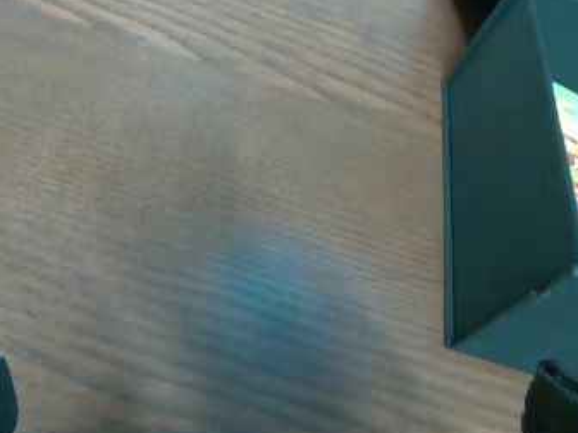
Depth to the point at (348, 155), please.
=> I'd say 292 millimetres.
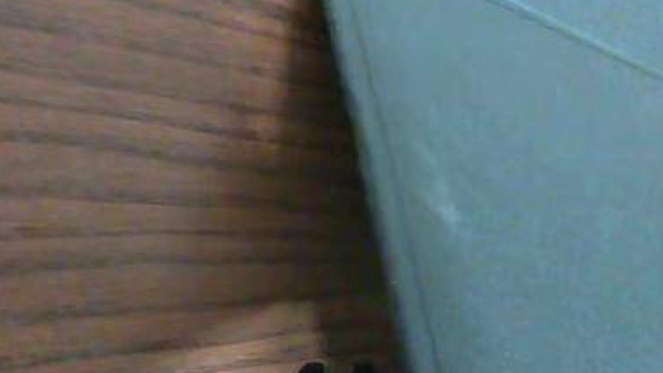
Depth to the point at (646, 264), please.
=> I'd say 145 millimetres.
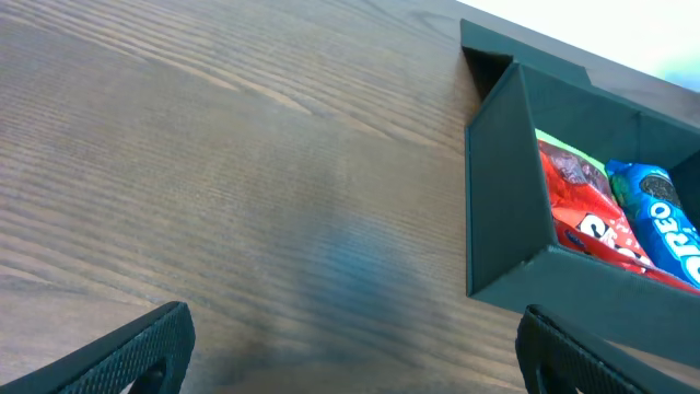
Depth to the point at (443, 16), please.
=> I'd say 485 millimetres.
